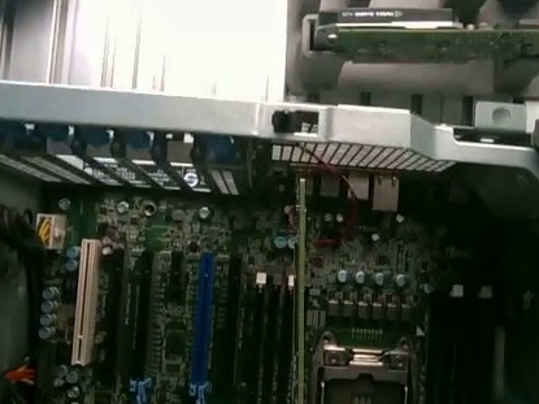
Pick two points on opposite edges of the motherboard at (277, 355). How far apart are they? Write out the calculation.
True span ~ 26.7 cm
Edges: (46, 363), (426, 351)
Span in the image = sqrt((426 - 46)**2 + (363 - 351)**2) = 380 px
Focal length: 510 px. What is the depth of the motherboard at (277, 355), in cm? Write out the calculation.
Depth = focal length * true span / span in the image = 510 * 26.7 / 380 = 35.8 cm
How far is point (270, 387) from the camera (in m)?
0.360
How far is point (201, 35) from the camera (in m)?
0.389
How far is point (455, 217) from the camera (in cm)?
37.1
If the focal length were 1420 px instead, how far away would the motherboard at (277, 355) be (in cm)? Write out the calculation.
Depth = focal length * true span / span in the image = 1420 * 26.7 / 380 = 99.8 cm
